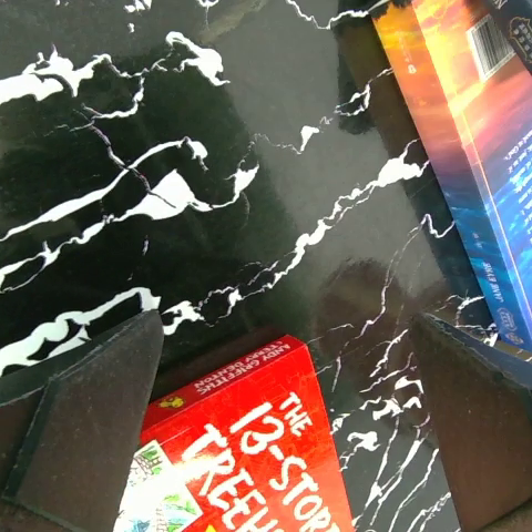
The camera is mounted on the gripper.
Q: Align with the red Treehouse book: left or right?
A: I'm going with left.
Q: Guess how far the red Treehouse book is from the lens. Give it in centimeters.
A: Roughly 16.1 cm from the viewpoint.
